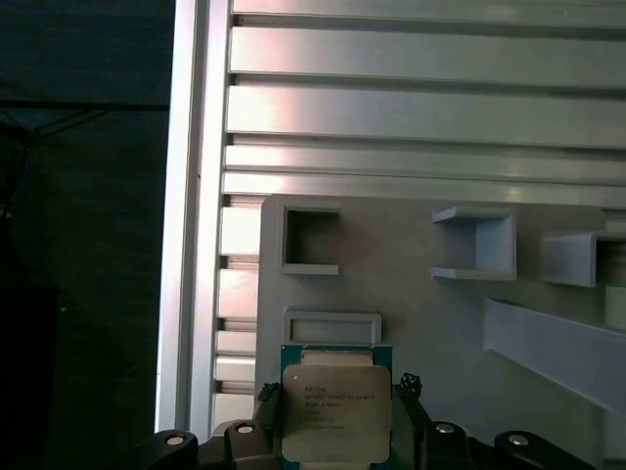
Note to self: check how much farther point (146, 303) is from the camera than the grey fixture plate at (411, 324). Report lengths in centimeters.
Point (146, 303) sits 82.4 centimeters further back.
How far away from the viewer does the cpu at (336, 416) sit in centimeters?
Roughly 15.3 centimeters.
Which one's further back, point (123, 187) or point (423, 197)?
The more distant is point (123, 187).
From where this photo was taken, how far away is point (420, 131) in centimeters?
Around 25.0 centimeters.
Give me the depth of the ribbed aluminium table at (411, 108). Report lengths in centimeters.
Estimated at 25.1 centimeters.
Quick one: depth of point (104, 92) in centimeters?
Approximately 112.3 centimeters.
